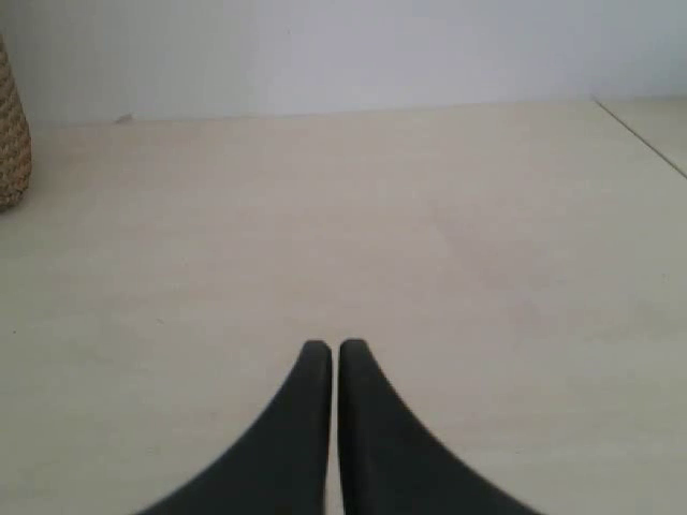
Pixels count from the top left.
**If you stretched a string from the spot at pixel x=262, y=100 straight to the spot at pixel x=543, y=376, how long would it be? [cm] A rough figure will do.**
46

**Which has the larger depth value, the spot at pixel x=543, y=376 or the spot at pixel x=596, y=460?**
spot at pixel x=543, y=376

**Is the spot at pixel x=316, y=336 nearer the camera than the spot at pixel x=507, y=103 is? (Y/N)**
Y

